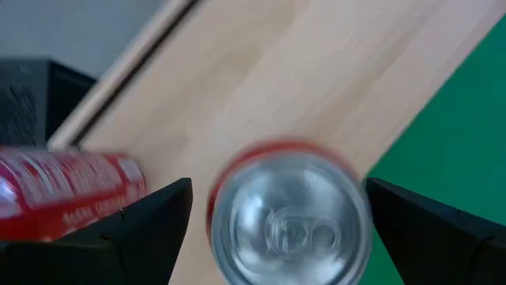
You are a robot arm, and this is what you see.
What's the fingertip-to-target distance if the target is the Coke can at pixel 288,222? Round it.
I'd put it at 2 cm.
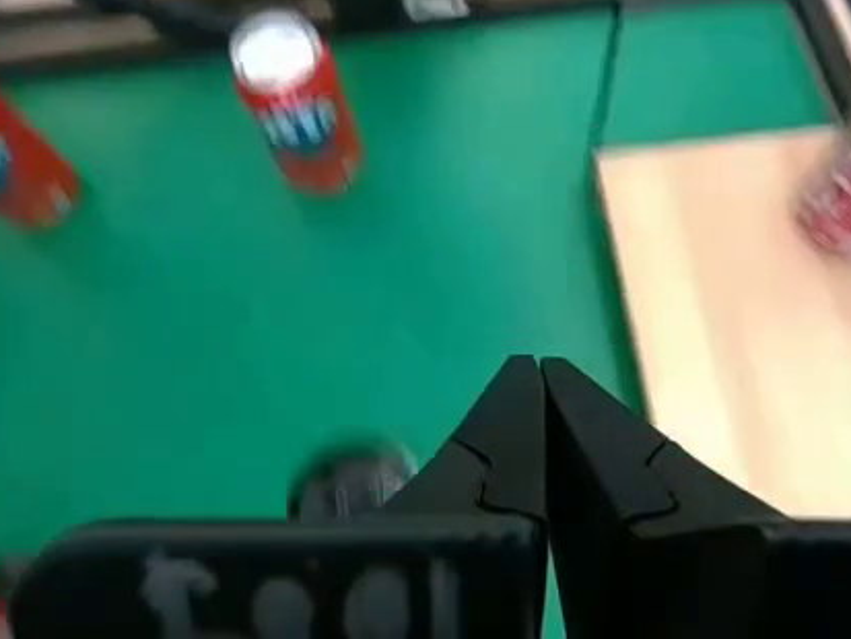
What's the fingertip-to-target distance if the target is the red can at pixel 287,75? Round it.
I'd put it at 35 cm.
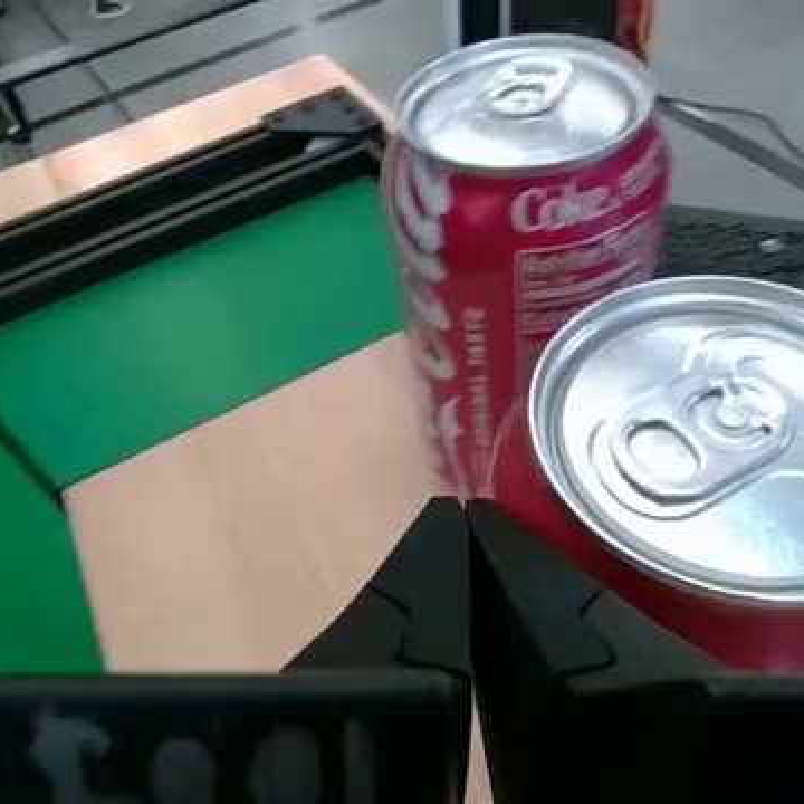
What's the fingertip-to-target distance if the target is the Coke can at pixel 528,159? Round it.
I'd put it at 8 cm.
